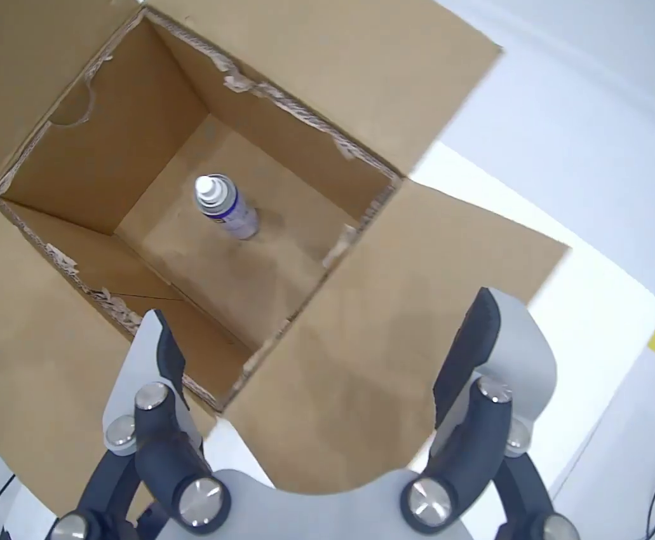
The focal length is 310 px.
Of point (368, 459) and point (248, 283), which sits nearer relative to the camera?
point (368, 459)

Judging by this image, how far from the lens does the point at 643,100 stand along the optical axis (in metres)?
1.113

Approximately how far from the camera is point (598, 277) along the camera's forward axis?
1.262ft

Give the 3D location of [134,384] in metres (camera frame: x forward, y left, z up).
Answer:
(0.084, 0.054, -0.032)

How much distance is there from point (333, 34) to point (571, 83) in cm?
137.6

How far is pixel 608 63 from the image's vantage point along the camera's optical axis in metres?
1.139

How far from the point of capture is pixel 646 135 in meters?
1.089

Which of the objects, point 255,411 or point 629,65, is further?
point 629,65

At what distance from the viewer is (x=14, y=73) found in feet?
0.801

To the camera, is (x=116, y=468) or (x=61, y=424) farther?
(x=61, y=424)

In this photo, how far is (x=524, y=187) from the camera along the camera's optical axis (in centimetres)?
106.0

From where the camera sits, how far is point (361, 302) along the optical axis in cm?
22.3

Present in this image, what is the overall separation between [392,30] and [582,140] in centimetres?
124.6

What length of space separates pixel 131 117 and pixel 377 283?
0.339 metres

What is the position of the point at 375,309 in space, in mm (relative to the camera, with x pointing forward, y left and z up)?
(218, -32, -30)

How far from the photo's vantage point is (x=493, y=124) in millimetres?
1098

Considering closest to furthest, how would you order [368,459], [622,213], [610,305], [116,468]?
[116,468], [368,459], [610,305], [622,213]

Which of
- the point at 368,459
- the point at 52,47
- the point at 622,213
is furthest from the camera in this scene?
the point at 622,213

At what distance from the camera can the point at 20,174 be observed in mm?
282

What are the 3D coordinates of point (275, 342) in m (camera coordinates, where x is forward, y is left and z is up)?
(0.234, 0.041, -0.057)

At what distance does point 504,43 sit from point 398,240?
1419 mm

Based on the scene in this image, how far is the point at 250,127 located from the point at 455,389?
0.377m

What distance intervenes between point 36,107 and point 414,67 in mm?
339
